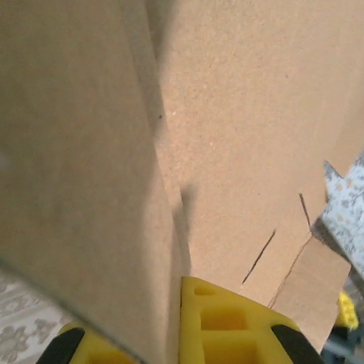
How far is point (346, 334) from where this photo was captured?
0.358 metres

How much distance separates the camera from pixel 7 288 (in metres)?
0.641

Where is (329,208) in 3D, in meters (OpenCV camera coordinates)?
(0.306, 0.054, 0.619)

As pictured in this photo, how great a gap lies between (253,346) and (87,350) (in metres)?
0.033

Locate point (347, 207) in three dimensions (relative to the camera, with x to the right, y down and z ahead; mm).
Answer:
(316, 48, 569)

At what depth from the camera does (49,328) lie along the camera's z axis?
2.007 feet

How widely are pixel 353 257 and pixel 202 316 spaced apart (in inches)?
25.38

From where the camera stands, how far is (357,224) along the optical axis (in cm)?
56.0

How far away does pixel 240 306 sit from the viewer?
0.072 metres

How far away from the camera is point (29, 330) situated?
0.609 meters

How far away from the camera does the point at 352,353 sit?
0.344 m

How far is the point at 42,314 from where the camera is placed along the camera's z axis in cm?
62.1

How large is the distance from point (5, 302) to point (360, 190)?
75.0 centimetres

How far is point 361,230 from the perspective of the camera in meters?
0.557

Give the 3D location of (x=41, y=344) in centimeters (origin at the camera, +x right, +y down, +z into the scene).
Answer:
(-29.1, 33.5, 59.9)
